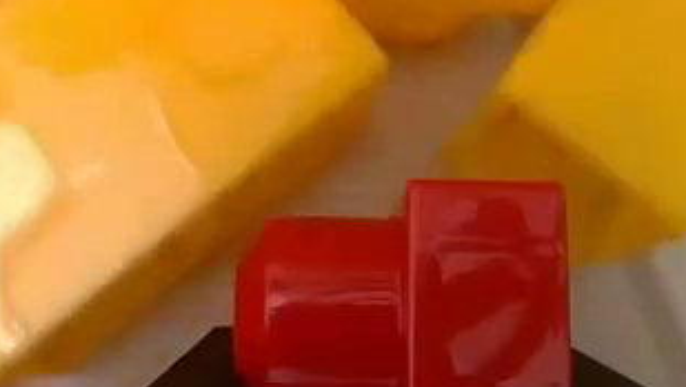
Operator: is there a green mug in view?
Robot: No, no green mug
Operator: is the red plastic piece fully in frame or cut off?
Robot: Cut off at the bottom edge
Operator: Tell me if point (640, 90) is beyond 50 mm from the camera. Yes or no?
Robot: Yes.
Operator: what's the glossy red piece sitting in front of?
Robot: It's in front of a dark, black part at the bottom edge of the photo.
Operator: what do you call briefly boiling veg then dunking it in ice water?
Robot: Blanching
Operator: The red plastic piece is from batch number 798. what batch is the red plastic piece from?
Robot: Batch 798
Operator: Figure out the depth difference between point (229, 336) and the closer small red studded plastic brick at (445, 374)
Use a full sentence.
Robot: The distance from the camera to point (229, 336) minus the distance to the small red studded plastic brick at (445, 374) comes out to 25 mm.
